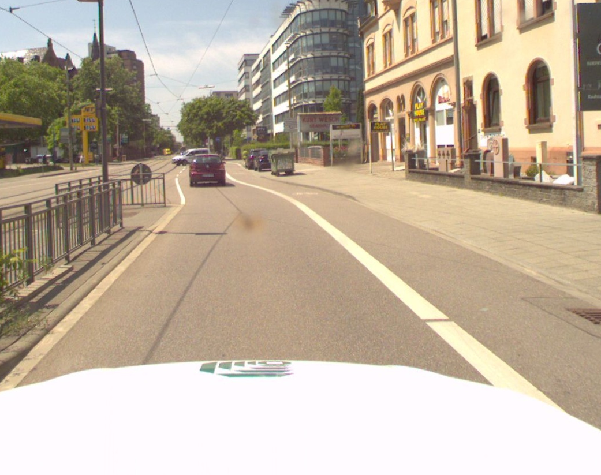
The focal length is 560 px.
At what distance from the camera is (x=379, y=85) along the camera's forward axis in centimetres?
3469

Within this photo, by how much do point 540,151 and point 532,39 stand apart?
14.9 ft

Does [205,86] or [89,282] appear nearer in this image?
[89,282]

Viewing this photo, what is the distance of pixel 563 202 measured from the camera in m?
12.2

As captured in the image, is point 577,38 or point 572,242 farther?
point 577,38

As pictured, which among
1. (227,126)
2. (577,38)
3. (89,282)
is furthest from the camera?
(227,126)

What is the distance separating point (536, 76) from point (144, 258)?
611 inches

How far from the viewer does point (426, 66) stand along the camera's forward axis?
26.8 m

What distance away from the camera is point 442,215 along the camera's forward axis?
1235cm

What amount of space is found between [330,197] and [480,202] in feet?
17.0

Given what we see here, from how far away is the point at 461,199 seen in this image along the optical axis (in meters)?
14.5

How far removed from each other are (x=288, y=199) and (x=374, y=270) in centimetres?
1004

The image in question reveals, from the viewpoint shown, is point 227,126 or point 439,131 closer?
point 439,131

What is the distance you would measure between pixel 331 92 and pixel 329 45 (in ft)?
23.3

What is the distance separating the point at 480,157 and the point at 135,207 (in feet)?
38.5

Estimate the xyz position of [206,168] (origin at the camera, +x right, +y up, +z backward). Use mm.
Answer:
(-4099, 2903, -23727)

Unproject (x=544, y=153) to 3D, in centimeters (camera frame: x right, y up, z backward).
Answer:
(655, 232, -1593)

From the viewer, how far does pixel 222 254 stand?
8.11 m

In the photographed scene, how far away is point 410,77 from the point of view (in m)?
29.5

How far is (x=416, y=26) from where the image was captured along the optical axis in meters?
27.9

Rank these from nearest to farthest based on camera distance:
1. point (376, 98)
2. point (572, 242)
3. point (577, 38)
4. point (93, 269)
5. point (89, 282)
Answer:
point (89, 282) → point (93, 269) → point (572, 242) → point (577, 38) → point (376, 98)

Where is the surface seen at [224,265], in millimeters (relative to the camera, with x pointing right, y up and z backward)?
(-1025, -347, -7373)

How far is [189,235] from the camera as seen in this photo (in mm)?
10042
